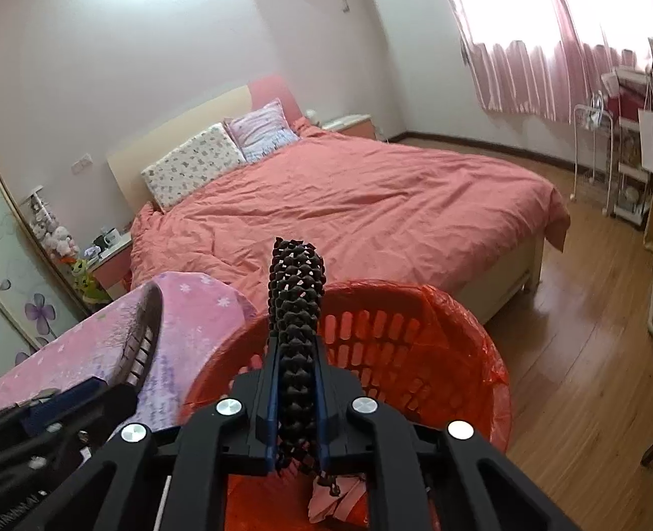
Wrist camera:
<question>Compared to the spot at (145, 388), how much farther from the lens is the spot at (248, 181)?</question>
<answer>1.4 meters.</answer>
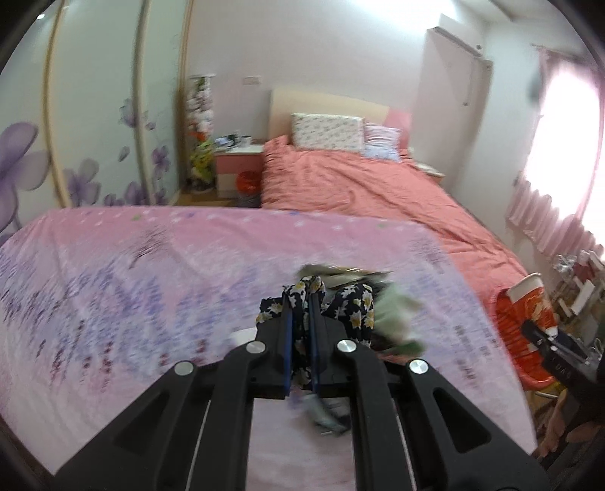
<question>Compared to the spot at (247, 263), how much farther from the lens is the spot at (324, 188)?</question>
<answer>0.9 meters.</answer>
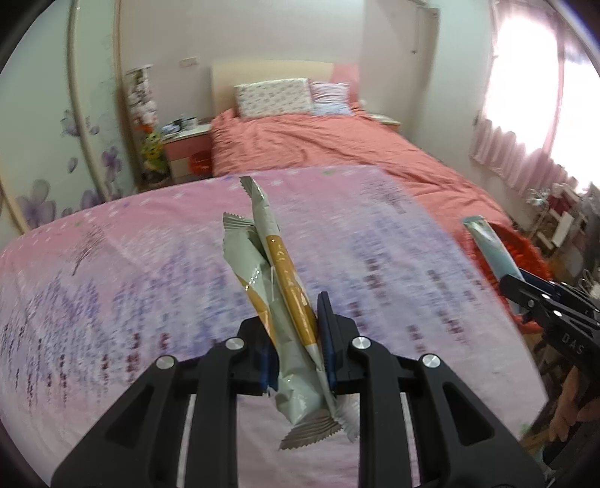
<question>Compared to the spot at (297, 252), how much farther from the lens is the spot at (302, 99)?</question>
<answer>1.5 meters.</answer>
